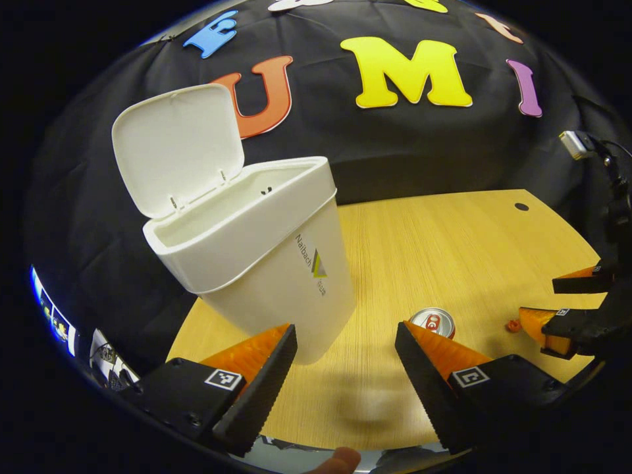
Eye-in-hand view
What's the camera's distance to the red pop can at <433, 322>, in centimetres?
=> That's 18.9cm.
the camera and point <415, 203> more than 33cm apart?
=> Yes.
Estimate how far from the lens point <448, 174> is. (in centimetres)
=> The depth is 51.4cm.
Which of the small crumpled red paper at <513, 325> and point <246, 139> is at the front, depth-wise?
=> Looks like the small crumpled red paper at <513, 325>.
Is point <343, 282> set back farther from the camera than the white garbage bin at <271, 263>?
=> Yes.
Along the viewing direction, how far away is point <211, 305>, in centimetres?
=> Approximately 15.5cm.
